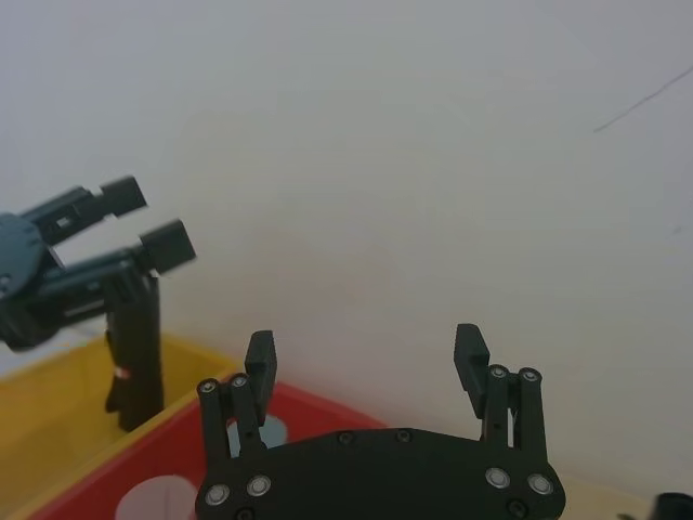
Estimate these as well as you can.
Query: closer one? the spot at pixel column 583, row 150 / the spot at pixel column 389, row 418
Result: The spot at pixel column 583, row 150.
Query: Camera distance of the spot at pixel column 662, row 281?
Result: 0.276 m.
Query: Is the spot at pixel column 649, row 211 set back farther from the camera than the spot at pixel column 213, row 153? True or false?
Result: False.
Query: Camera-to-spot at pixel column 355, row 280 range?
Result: 0.408 m.
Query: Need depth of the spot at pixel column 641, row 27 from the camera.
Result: 0.243 m.
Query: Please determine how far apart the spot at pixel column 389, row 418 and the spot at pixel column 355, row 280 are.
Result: 0.149 m.
